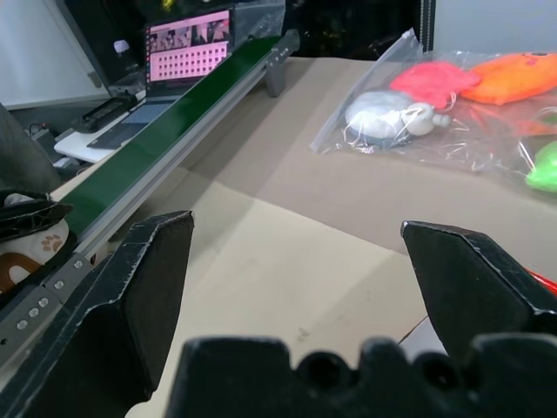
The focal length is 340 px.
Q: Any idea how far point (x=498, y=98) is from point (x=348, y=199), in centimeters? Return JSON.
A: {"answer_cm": 21.2}
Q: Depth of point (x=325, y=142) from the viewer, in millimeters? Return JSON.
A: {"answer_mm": 445}
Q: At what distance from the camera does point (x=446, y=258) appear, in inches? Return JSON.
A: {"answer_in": 3.2}
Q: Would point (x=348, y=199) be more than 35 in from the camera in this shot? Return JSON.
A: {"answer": false}
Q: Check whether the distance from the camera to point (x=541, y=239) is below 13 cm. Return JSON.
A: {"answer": false}
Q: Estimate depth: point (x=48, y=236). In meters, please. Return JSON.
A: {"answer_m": 0.286}
